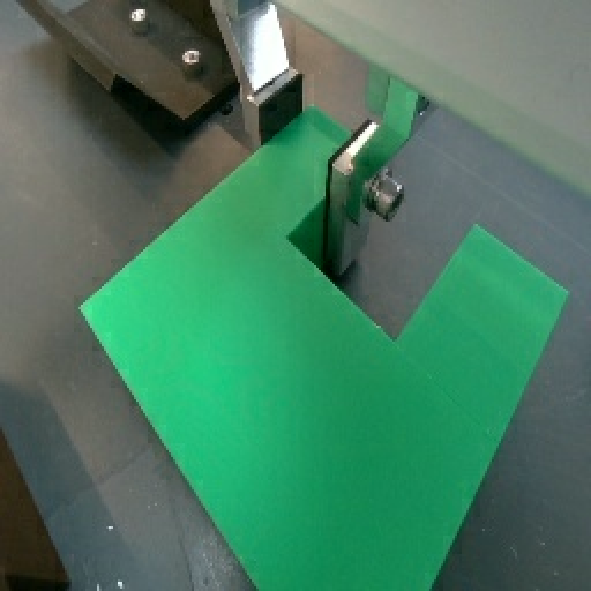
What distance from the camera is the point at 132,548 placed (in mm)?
107

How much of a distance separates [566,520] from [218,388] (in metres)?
0.11

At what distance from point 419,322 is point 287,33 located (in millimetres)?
186

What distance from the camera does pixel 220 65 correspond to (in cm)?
20.1

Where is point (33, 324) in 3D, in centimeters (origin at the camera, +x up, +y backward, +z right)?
(-0.9, -13.9, -10.0)

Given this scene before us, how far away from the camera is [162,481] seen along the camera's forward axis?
115 millimetres

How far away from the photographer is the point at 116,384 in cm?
12.9

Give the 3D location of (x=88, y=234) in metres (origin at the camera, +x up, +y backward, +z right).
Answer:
(0.020, -0.158, -0.088)

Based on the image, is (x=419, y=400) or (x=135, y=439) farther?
(x=135, y=439)

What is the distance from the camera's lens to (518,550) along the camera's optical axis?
10.6 centimetres

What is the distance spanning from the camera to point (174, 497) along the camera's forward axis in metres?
0.11

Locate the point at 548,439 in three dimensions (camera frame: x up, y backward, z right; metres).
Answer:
(-0.037, -0.120, 0.087)

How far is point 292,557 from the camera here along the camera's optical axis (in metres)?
0.08

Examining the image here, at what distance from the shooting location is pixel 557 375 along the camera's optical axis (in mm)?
130

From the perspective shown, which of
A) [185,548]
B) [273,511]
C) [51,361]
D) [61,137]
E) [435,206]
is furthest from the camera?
[61,137]

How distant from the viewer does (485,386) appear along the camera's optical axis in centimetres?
9.3

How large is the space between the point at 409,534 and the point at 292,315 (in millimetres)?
50

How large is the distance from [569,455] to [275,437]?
0.333ft

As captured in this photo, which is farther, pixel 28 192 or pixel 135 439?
pixel 28 192

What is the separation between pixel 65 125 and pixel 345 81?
0.504 feet

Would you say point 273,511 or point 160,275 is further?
point 160,275

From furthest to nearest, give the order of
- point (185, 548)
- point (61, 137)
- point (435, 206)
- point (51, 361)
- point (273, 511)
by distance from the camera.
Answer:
1. point (61, 137)
2. point (435, 206)
3. point (51, 361)
4. point (185, 548)
5. point (273, 511)

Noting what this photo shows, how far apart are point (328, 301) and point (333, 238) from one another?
0.099 ft
